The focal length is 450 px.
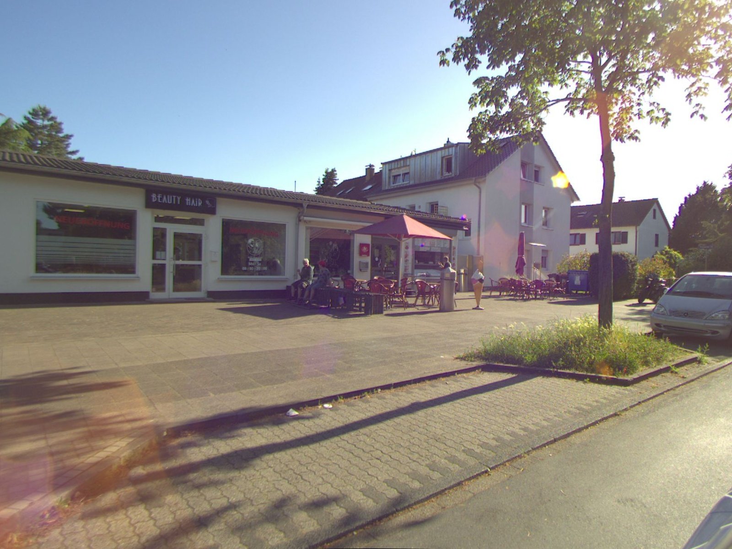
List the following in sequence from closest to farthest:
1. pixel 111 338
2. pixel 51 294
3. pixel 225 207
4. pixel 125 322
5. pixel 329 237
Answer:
pixel 111 338
pixel 125 322
pixel 51 294
pixel 225 207
pixel 329 237

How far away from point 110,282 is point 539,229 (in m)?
25.1

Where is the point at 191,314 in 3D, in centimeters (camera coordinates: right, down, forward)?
(-413, 92, 1090)

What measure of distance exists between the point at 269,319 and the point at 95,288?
5319 millimetres

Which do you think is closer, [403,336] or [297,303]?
[403,336]

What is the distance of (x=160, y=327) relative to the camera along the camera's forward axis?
29.8ft

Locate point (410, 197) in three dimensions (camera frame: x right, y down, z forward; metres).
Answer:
(3.10, -5.12, 31.13)

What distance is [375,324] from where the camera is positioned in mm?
10328

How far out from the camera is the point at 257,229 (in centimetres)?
1520

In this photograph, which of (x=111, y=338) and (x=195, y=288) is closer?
(x=111, y=338)

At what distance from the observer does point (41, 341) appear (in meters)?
7.44

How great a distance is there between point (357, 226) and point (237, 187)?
484cm

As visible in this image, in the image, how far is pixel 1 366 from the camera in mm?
5884

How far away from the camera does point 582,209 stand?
51.8 meters

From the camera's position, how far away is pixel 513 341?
289 inches

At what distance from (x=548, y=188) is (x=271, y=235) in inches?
824

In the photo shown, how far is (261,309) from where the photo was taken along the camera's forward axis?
1233 centimetres

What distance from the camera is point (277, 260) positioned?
16.7 meters

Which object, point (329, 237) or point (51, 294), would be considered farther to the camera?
point (329, 237)

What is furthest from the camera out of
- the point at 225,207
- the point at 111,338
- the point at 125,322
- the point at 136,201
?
the point at 225,207

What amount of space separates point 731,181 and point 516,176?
11.2m

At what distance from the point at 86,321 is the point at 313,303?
625 centimetres

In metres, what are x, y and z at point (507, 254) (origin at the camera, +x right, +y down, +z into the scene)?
(8.57, -1.17, 27.35)
